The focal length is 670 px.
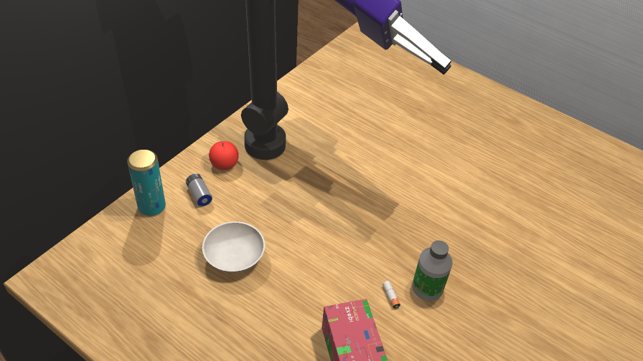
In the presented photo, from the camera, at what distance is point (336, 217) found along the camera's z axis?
4.276 feet

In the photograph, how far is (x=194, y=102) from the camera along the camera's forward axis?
1.744 meters

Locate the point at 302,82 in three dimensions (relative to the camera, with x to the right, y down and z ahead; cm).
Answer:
(-4.5, -23.3, 157.9)

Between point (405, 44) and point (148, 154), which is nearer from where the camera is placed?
point (405, 44)

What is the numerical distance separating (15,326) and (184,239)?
643 mm

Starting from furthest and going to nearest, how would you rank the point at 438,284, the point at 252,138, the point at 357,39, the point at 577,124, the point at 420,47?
the point at 357,39 > the point at 577,124 > the point at 252,138 > the point at 438,284 > the point at 420,47

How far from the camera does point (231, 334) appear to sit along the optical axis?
111.8 centimetres

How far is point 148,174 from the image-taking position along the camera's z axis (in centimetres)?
119.5

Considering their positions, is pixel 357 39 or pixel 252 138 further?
pixel 357 39

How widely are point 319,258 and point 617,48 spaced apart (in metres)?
0.759

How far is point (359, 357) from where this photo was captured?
102.7cm

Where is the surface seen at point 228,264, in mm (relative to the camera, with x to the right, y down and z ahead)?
(-168, 153, 1209)

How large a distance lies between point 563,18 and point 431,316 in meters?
0.713

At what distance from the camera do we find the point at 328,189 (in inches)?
53.23

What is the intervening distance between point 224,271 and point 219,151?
274 millimetres

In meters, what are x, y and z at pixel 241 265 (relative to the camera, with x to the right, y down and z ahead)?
(-0.145, 0.154, 1.210)

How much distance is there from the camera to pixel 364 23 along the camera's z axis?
1060 millimetres

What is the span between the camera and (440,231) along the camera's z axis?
1293 mm

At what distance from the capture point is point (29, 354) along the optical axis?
1.699 meters

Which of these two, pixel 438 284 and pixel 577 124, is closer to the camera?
pixel 438 284

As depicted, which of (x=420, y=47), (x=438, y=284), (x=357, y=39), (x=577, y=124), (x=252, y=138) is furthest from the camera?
(x=357, y=39)

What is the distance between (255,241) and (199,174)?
195 mm

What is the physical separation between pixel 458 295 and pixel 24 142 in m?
0.903
